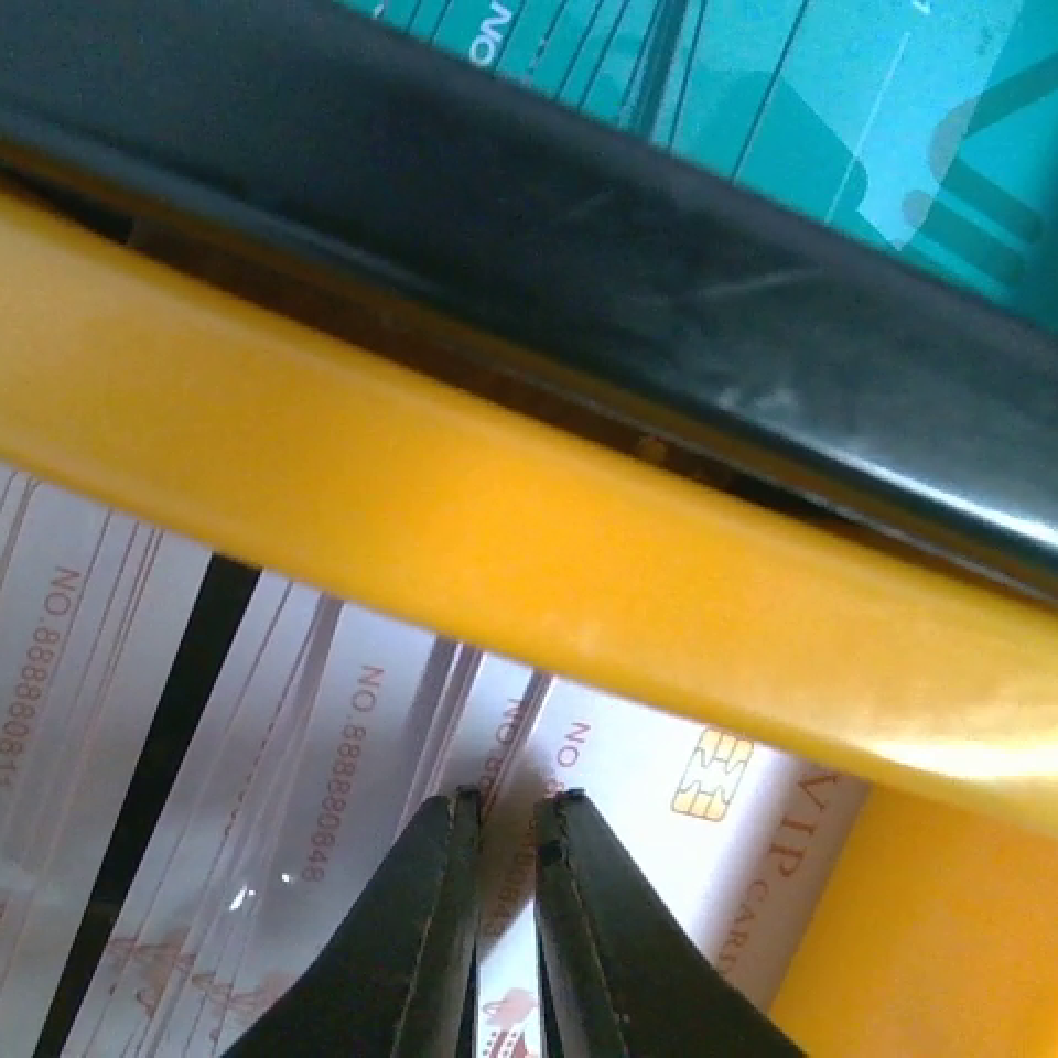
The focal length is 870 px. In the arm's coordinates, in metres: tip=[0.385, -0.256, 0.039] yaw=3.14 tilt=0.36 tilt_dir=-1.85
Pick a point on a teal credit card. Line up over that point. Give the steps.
Teal credit card: at (984, 142)
Going straight down, the gripper lands at: (497, 790)
Gap right in the image ≈ 0.066 m
Gap up in the image ≈ 0.083 m
Image right, in the arm's axes = (cos(yaw), sin(yaw)) = (cos(3.14), sin(3.14)) = (-1.000, 0.002)
Image up, in the arm's axes = (-sin(yaw), cos(yaw)) = (-0.002, -1.000)
Move = gap right × image right + gap up × image up = 0.066 × (-1.000, 0.002) + 0.083 × (-0.002, -1.000) = (-0.066, -0.083) m
Target = tip + move = (0.385, -0.256) + (-0.066, -0.083) = (0.319, -0.339) m
Distance to move = √((-0.066)² + (-0.083)²) = 0.106 m
Already lined up (within 0.02 m)? 0.106 ≥ 0.02, so no
